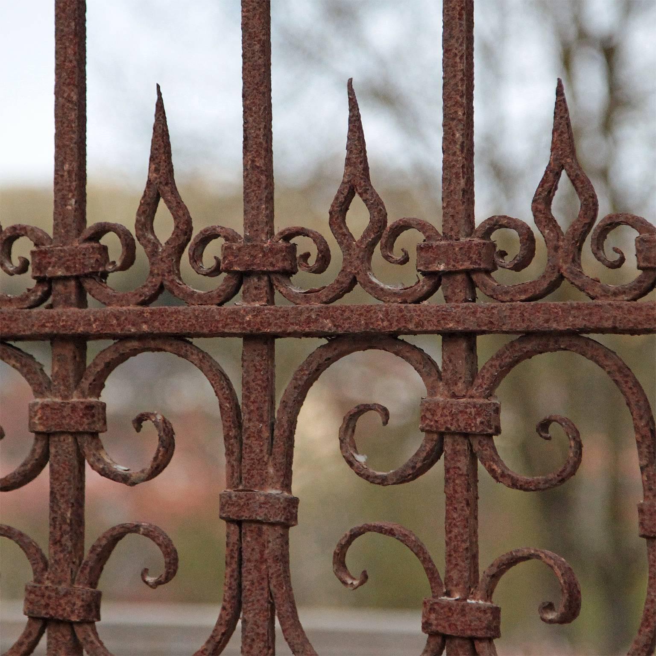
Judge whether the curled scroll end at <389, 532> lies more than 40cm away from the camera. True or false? True
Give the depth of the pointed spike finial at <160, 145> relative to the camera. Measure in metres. About 0.768m
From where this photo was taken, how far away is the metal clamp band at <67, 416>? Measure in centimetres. About 76.9cm
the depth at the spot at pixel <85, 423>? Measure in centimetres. About 76.7cm
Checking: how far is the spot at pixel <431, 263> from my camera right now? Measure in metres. About 0.714m
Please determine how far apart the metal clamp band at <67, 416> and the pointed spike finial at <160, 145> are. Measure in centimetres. About 16.9cm
